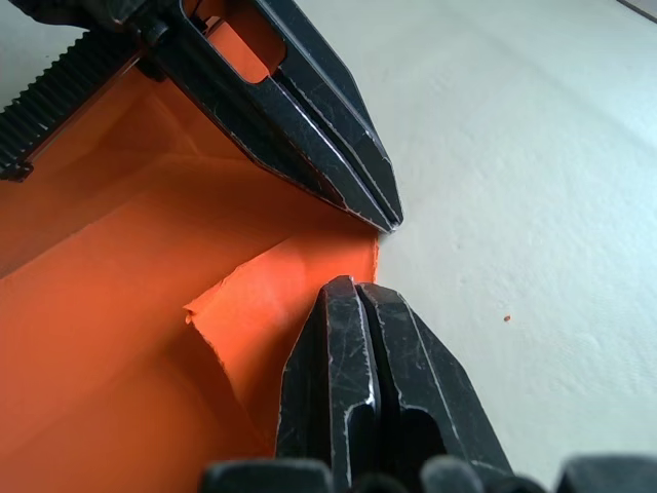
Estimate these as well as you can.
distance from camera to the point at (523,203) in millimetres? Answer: 115
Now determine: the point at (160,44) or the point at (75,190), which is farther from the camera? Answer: point at (75,190)
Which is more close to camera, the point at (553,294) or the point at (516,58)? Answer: point at (553,294)
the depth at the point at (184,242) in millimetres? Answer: 115
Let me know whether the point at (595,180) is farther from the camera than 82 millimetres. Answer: Yes
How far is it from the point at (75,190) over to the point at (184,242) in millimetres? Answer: 40
